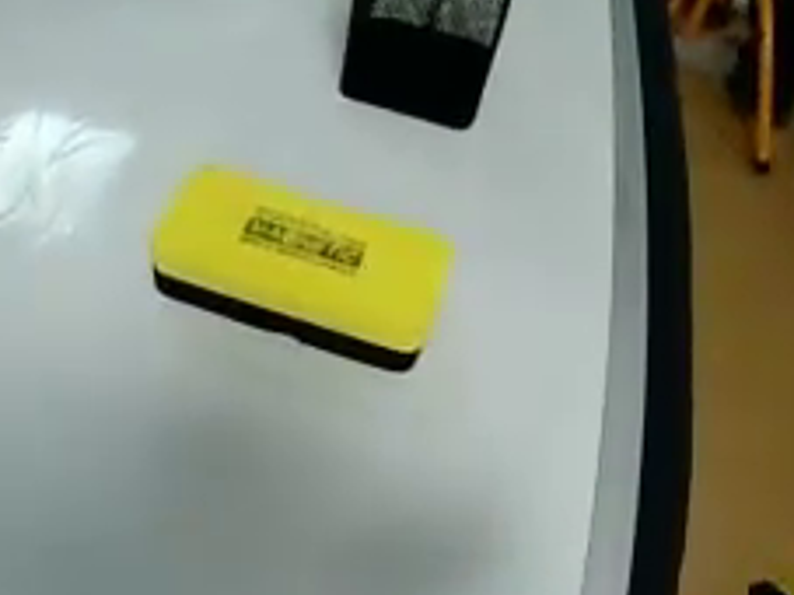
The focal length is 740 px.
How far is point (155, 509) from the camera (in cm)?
23.5
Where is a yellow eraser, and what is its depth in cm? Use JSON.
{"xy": [257, 253], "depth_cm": 27.3}
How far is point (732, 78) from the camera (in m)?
1.861
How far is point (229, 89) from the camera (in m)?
0.366
